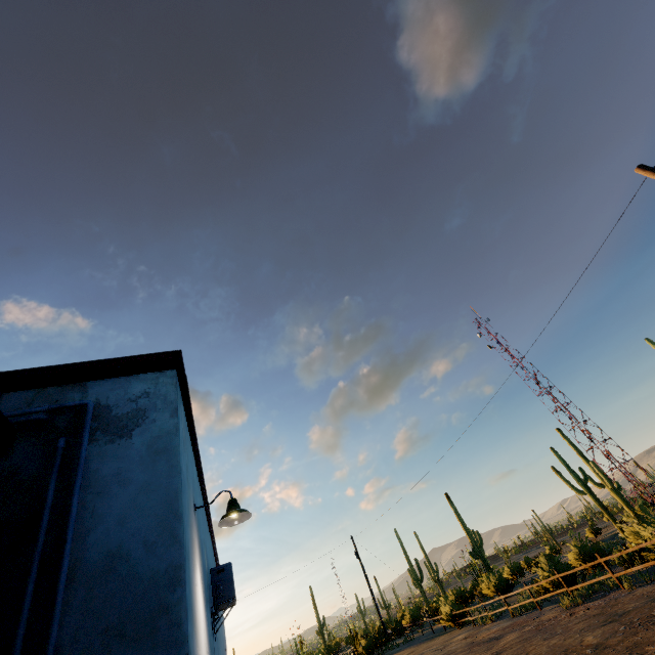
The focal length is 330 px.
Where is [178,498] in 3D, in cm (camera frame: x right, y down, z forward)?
(-145, 167, 319)

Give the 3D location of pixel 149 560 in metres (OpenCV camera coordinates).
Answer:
(-1.52, 2.00, 2.81)

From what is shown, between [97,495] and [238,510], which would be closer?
[97,495]

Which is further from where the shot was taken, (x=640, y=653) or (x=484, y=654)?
(x=484, y=654)

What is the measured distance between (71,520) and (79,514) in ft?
0.52

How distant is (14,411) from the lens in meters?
3.41

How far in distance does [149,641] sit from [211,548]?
7.38 m

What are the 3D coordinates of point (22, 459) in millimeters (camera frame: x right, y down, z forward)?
(-2995, 1289, 3211)

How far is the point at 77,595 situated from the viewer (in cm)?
257

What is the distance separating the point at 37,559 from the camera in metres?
2.60

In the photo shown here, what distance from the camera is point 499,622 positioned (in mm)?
15922

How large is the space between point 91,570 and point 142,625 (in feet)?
2.05

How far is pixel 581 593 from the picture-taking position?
13.4 m

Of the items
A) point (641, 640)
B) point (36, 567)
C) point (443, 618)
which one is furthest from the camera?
point (443, 618)

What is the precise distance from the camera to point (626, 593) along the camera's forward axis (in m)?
10.1

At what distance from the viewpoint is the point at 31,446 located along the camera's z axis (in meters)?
3.31

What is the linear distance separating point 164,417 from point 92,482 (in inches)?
34.0

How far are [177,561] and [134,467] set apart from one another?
3.37 ft

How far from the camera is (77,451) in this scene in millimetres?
3346

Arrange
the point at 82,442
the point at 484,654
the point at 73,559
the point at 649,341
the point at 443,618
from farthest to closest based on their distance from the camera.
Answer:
1. the point at 649,341
2. the point at 443,618
3. the point at 484,654
4. the point at 82,442
5. the point at 73,559

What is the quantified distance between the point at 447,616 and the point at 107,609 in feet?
88.8

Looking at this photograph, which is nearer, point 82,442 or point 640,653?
point 82,442

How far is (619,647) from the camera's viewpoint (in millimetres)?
5781
